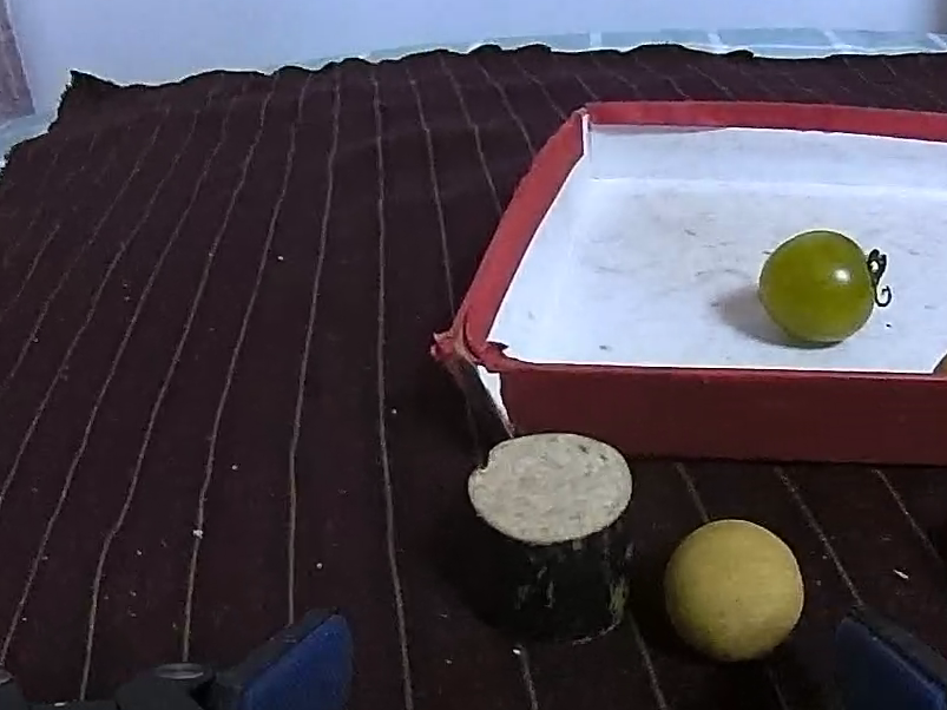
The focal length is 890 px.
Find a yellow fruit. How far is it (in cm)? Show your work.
Location: (731, 589)
Edges: (728, 520), (740, 659)
Size in the image = sqrt((740 - 728)**2 + (659 - 520)**2) = 140 px
Real size ~ 2.7 cm
Distance = focal length * real size / size in the image = 890 * 2.7 / 140 = 17.2 cm
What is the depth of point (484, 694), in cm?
16.7
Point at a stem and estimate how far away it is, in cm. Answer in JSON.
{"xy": [878, 267], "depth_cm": 25.2}
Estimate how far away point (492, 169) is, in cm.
39.2
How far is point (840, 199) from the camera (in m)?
0.344
